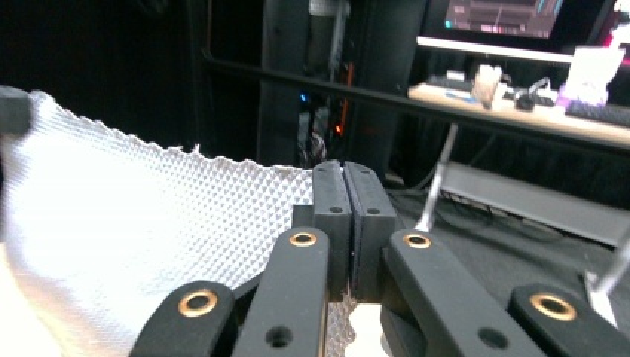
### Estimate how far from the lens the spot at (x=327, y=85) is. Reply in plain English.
Looks like 1.05 metres.

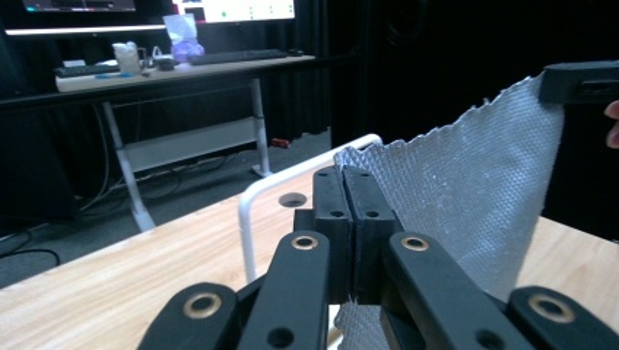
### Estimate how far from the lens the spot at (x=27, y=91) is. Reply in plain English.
Looks like 1.14 metres.

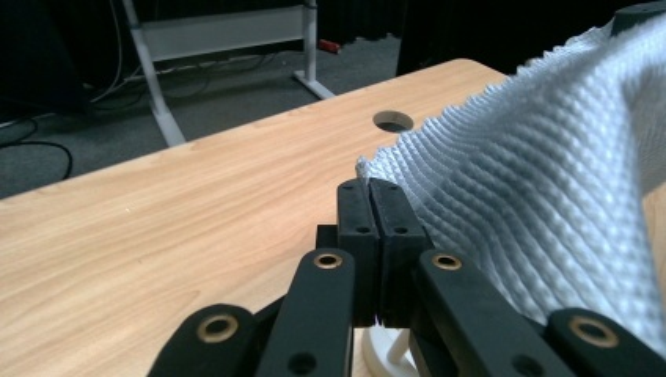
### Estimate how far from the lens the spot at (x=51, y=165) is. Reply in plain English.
Looks like 1.22 metres.

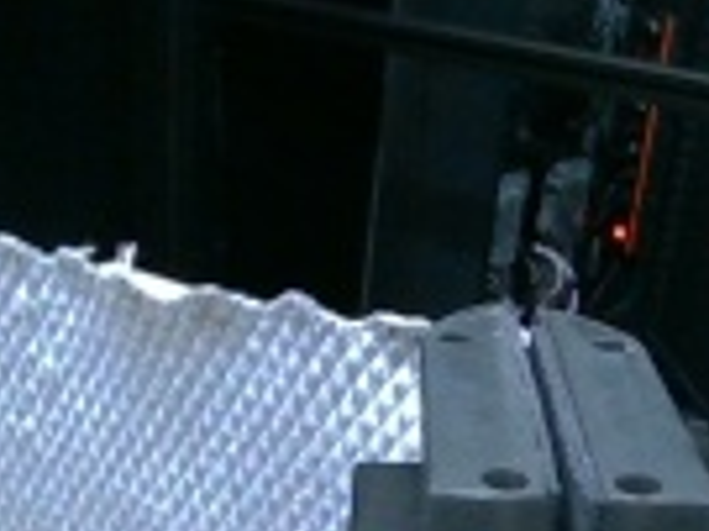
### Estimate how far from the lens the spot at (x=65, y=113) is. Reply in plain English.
Looks like 1.60 metres.

